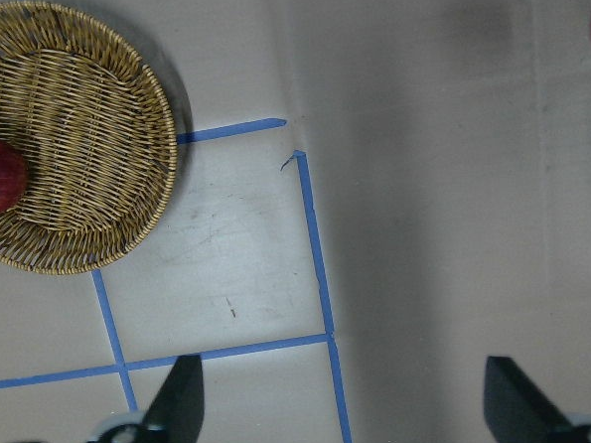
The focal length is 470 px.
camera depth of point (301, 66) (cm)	44
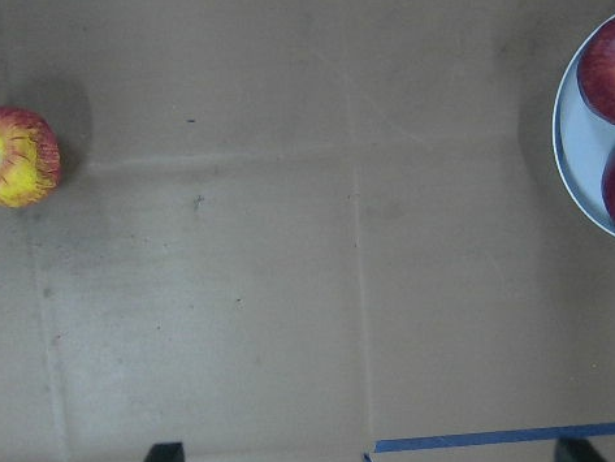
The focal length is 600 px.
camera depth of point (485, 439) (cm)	48
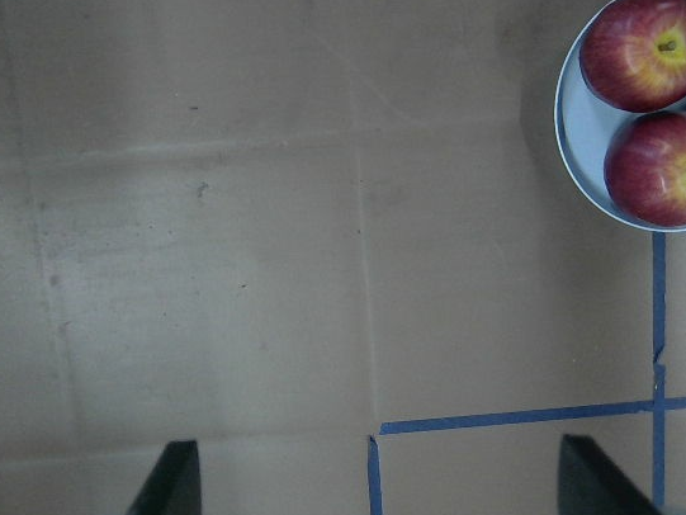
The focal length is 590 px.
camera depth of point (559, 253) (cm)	46
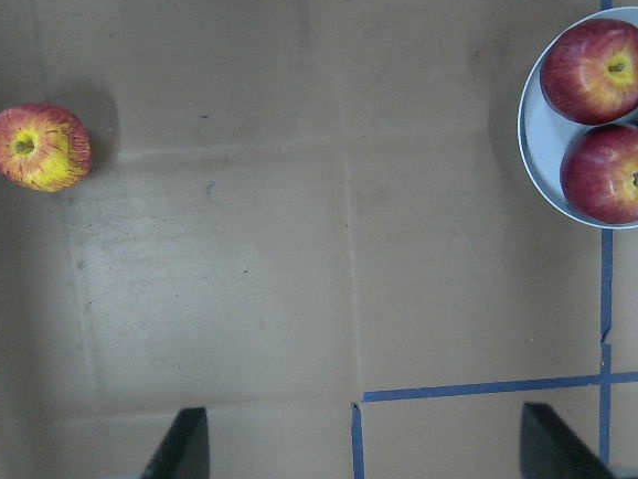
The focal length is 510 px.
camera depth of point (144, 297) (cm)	46
